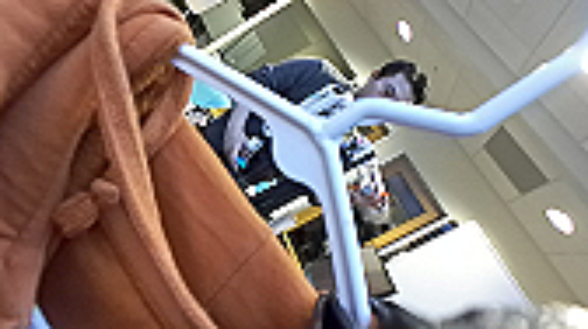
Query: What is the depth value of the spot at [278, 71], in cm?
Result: The depth of the spot at [278, 71] is 109.1 cm.
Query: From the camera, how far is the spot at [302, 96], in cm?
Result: The image puts the spot at [302, 96] at a depth of 107.7 cm.
